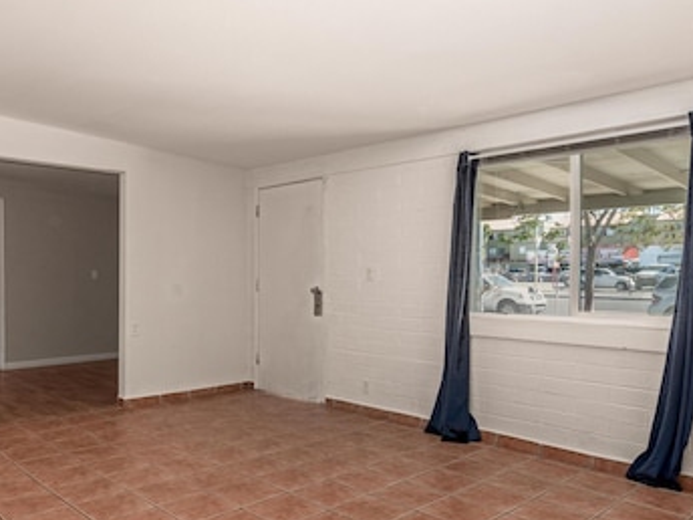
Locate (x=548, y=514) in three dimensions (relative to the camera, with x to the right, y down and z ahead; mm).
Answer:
(1072, 1372, 3327)

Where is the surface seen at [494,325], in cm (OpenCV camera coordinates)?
(111, 50, 473)

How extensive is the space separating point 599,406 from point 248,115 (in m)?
3.21

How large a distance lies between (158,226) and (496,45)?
373cm

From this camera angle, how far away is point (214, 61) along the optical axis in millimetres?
3427

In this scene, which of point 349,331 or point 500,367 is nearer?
point 500,367

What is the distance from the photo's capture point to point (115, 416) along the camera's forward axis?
5.15 m

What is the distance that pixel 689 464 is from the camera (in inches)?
151

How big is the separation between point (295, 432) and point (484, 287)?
75.4 inches

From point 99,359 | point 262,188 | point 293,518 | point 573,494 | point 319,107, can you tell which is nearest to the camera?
point 293,518

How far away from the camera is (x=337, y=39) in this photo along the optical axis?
316 centimetres

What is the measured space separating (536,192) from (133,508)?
351 centimetres

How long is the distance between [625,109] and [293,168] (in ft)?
10.3

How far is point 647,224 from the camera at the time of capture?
415 cm

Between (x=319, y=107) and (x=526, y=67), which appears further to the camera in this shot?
(x=319, y=107)

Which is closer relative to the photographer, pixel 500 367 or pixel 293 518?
pixel 293 518

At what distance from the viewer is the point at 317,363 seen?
19.5ft

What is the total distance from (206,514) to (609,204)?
3285mm

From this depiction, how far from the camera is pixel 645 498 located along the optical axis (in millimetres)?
3641

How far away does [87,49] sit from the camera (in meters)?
3.19

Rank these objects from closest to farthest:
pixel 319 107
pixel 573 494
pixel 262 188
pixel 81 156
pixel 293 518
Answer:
1. pixel 293 518
2. pixel 573 494
3. pixel 319 107
4. pixel 81 156
5. pixel 262 188

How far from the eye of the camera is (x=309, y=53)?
132 inches

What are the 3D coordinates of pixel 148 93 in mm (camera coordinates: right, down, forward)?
(-1345, -1116, 3995)
